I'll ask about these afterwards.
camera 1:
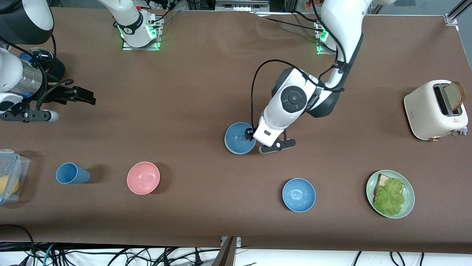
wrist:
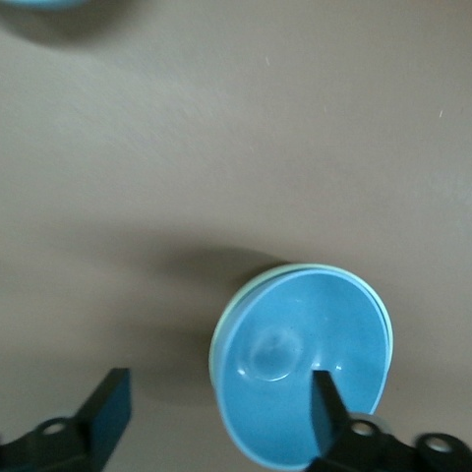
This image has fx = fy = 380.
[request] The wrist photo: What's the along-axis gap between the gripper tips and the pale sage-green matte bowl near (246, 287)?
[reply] The along-axis distance from the fingertips to the pale sage-green matte bowl near (246, 287) works out to 3.6 inches.
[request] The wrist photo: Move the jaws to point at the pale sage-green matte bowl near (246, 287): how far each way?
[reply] To aim the arm at the pale sage-green matte bowl near (246, 287), jog it 0.5 inches to the right and 0.9 inches up.
